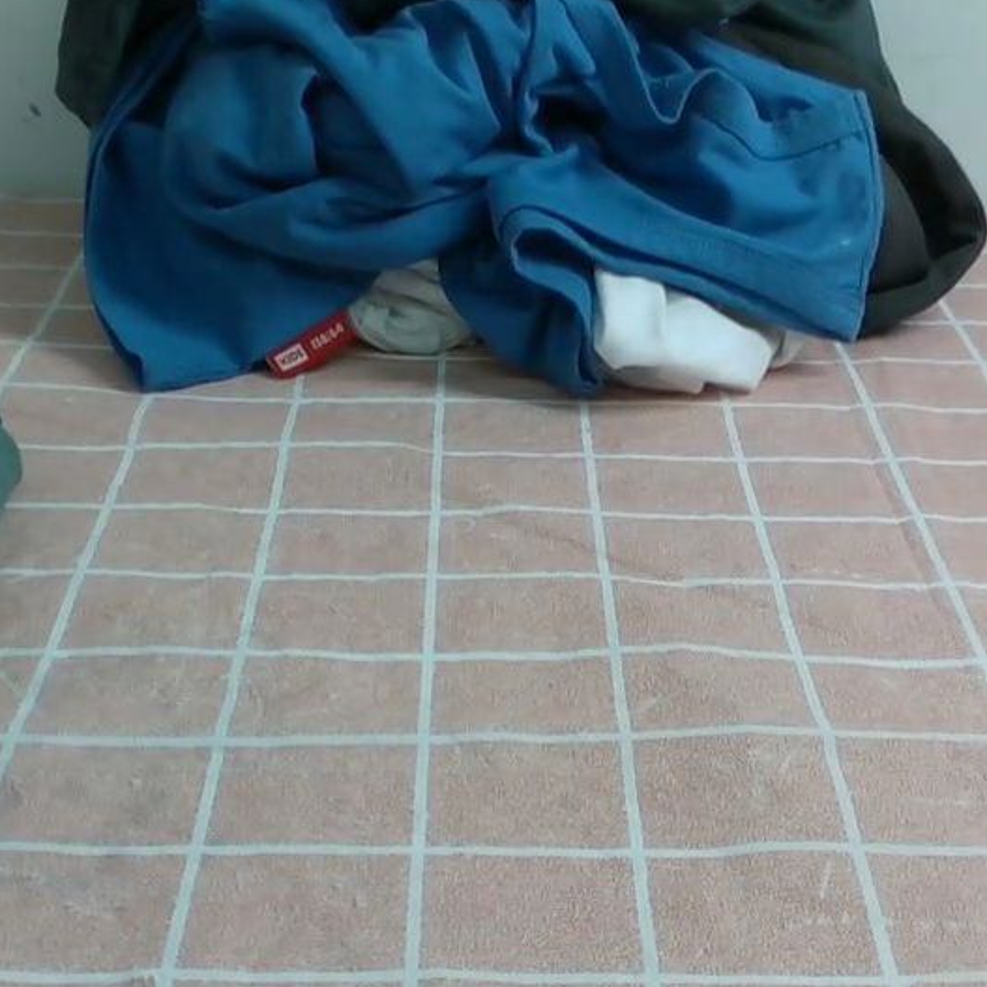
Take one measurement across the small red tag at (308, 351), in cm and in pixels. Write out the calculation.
Real span ≈ 3.3 cm
Edges: (273, 374), (351, 325)
Apparent span = √((351 − 273)² + (374 − 325)²) = 92 px
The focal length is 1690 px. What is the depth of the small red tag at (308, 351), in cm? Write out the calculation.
Depth = focal length × real span ÷ apparent span = 1690 × 3.3 ÷ 92 = 60.6 cm
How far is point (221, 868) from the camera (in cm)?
36.5
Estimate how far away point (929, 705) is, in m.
0.427
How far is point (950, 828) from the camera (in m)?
0.384
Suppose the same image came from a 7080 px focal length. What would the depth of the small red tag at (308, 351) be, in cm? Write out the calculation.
Depth = focal length × real span ÷ apparent span = 7080 × 3.3 ÷ 92 = 254.0 cm
